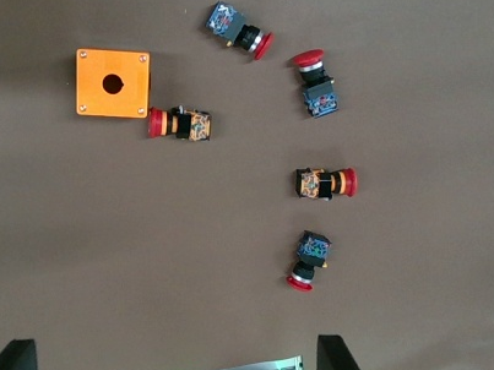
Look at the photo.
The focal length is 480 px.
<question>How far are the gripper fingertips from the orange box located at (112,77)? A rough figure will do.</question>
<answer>approx 41 cm</answer>
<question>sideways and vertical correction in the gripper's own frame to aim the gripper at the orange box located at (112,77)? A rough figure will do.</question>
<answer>10 cm to the left, then 13 cm up</answer>
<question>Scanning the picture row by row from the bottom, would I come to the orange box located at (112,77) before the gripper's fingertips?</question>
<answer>no</answer>
